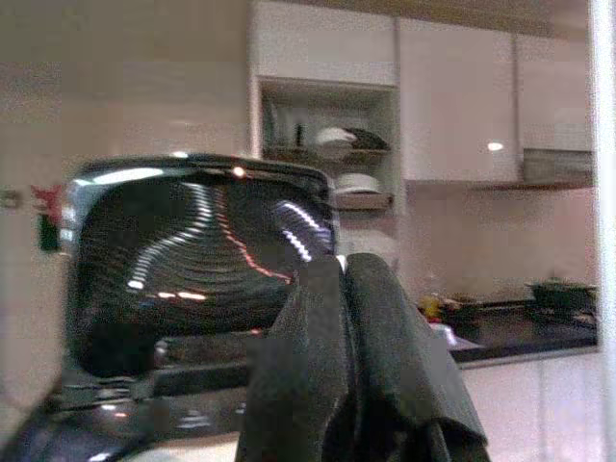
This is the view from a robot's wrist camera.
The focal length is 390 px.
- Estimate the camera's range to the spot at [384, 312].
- 69 millimetres.
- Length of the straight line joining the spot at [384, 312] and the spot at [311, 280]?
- 17 millimetres.
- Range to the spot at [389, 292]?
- 74 millimetres.
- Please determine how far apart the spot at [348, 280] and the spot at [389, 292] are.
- 11 millimetres.
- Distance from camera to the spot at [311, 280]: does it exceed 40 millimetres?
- Yes.
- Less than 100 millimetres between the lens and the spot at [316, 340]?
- Yes.
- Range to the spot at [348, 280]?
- 82 millimetres.
